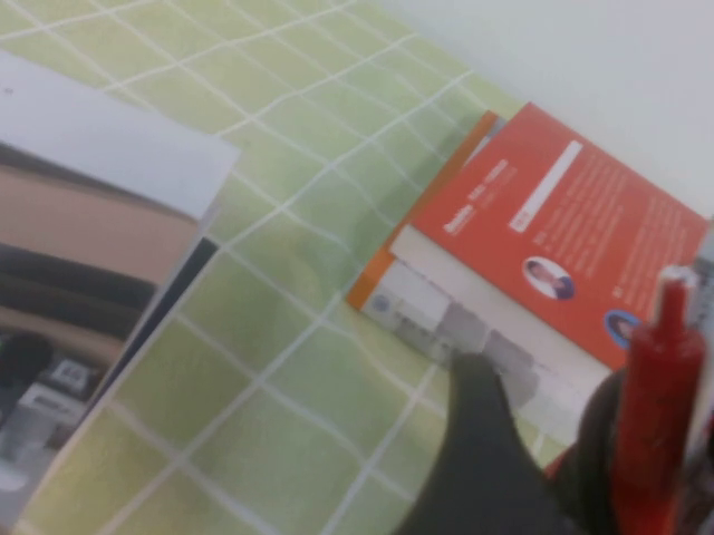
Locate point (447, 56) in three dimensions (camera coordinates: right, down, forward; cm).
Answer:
(6.9, -15.2, 47.1)

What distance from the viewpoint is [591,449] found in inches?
5.04

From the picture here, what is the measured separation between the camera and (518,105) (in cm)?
46.2

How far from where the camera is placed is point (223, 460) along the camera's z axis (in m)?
0.21

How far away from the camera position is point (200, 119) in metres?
0.31

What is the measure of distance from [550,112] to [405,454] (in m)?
0.31

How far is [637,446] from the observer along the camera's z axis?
118 mm

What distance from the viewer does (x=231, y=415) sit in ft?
0.71

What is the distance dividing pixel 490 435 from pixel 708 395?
2.36 inches

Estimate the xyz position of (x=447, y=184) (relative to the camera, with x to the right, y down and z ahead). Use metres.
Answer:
(0.044, -0.040, 0.299)

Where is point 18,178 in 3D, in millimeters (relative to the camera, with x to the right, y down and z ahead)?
(-101, -29, 207)

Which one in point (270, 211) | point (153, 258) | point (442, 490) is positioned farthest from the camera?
point (270, 211)

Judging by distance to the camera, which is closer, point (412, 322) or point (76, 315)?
point (76, 315)

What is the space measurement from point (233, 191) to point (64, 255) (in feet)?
0.34

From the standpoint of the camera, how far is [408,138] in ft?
1.23

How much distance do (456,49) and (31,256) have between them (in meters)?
0.37

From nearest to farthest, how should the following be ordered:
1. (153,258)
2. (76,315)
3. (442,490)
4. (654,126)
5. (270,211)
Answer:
(442,490) → (76,315) → (153,258) → (270,211) → (654,126)

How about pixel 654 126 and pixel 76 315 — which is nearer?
pixel 76 315

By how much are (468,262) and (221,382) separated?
0.11 m

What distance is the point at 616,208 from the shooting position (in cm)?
33.7

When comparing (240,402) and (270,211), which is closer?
(240,402)

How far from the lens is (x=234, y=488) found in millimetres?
201

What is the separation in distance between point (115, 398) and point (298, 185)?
138 millimetres
